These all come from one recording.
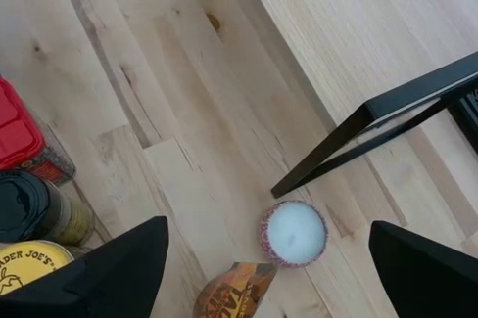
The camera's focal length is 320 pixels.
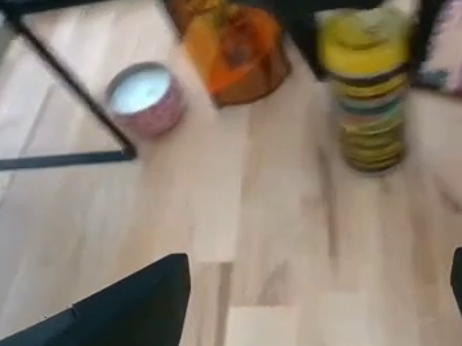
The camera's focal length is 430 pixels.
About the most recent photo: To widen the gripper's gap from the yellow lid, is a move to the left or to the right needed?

left

